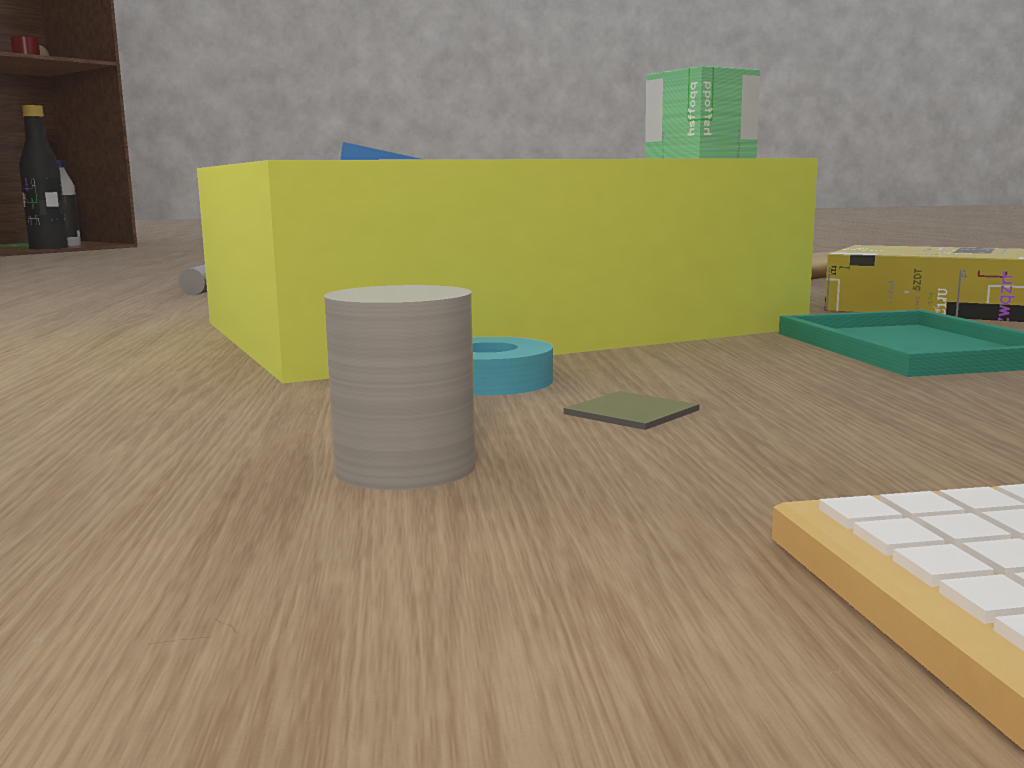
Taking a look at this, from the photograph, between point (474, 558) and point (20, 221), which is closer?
point (474, 558)

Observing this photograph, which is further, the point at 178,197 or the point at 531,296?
the point at 178,197

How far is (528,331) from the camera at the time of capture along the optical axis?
0.58 m

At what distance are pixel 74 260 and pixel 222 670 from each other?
1.33 m

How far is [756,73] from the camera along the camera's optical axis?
2.776 feet

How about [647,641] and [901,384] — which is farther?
[901,384]

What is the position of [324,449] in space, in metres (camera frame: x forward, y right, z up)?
(0.389, -0.078, -0.027)

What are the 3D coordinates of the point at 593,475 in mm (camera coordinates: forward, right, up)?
(350, 30, -34)

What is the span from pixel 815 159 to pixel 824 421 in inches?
11.72

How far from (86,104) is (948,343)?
5.149 feet

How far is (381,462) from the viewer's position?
33.5cm

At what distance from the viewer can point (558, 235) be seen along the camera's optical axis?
576 mm

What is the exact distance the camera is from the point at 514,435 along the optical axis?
0.41m

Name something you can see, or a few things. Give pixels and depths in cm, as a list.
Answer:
- cylinder (401,385): 32.9 cm
- tray (911,337): 61.8 cm

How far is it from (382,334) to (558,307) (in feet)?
0.90

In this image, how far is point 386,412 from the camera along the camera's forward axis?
1.085 feet

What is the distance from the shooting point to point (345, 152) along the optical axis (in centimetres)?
67.8

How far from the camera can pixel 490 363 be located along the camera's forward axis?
478mm
